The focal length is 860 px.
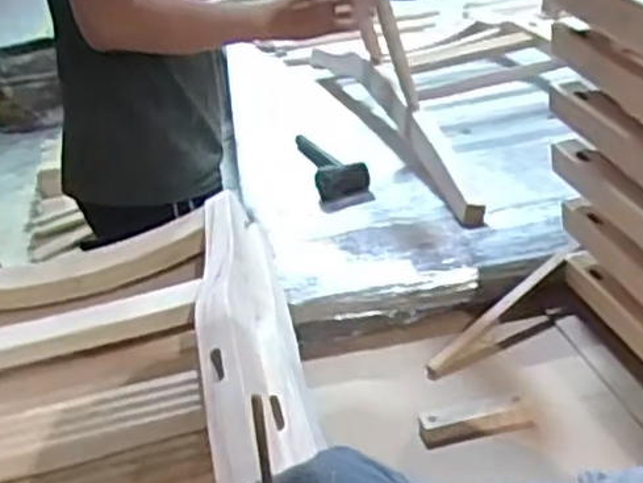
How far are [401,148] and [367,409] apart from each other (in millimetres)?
611

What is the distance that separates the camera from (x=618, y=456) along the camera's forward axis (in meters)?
0.845

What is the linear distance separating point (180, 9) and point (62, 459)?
766 millimetres

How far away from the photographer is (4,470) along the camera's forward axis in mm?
606

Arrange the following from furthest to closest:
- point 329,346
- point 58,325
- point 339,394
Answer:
point 329,346, point 339,394, point 58,325

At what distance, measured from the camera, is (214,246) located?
2.808 ft

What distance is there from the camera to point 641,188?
0.814 metres

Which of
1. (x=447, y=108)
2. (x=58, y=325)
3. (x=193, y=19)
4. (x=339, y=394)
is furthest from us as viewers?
(x=447, y=108)

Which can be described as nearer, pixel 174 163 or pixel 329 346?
pixel 329 346

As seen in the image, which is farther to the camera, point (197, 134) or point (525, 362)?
point (197, 134)

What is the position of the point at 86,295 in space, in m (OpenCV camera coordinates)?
(-0.258, 0.059, 0.944)

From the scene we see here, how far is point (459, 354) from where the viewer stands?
1002 millimetres

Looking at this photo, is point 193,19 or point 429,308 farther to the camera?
point 193,19

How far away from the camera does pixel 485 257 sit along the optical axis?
1.074 meters

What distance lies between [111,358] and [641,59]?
563mm

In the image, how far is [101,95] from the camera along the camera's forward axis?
4.357 feet

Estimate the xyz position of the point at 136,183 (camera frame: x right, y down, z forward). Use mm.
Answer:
(-314, -98, 1452)

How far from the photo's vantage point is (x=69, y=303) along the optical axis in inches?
37.10

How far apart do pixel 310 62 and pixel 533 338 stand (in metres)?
1.209

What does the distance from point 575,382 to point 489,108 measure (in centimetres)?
77.1

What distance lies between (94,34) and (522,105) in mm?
795

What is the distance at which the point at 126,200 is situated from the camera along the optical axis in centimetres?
146.3

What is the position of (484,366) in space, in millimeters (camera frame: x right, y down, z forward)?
(186, 142, 980)
